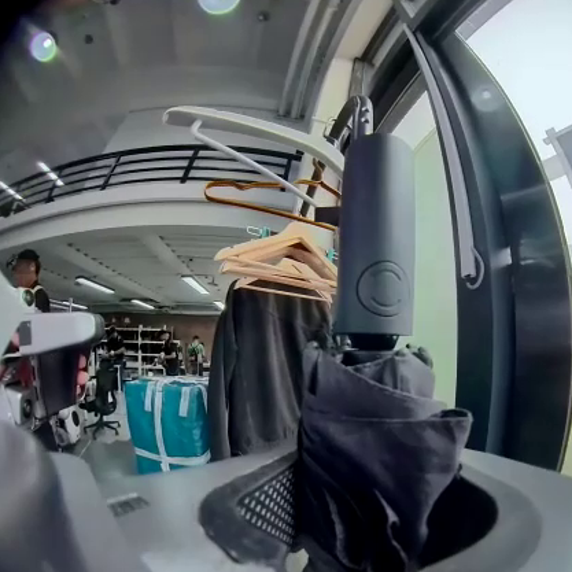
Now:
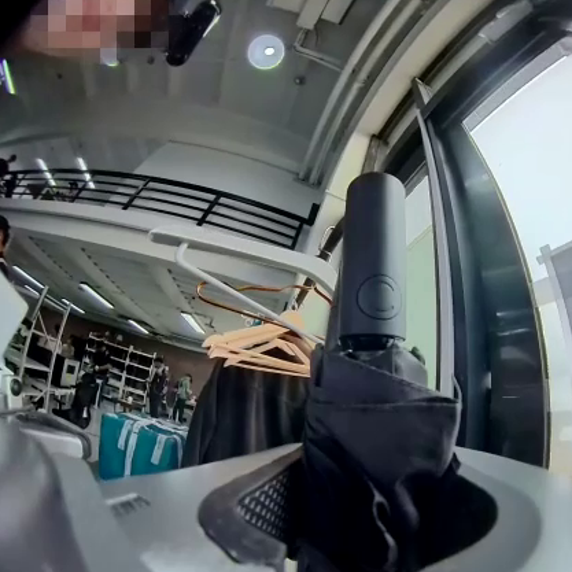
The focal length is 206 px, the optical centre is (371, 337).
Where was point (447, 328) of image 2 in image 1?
[462, 207]
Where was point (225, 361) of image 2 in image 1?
[236, 282]
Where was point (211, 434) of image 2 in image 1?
[234, 360]
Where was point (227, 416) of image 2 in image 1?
[246, 343]
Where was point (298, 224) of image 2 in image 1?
[286, 161]
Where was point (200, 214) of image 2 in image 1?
[182, 172]
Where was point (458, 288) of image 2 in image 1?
[469, 170]
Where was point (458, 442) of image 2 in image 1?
[485, 310]
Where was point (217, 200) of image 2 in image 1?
[196, 155]
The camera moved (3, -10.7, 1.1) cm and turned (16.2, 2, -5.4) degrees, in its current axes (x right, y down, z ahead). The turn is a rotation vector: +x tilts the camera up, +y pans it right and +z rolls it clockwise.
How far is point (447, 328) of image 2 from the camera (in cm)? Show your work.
In image 1: (462, 207)
Lens distortion: too large to triangulate
Depth by eye ≈ 37.5 cm
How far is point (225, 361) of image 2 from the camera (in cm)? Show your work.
In image 1: (236, 282)
Lens distortion: too large to triangulate
Depth by eye ≈ 58.1 cm
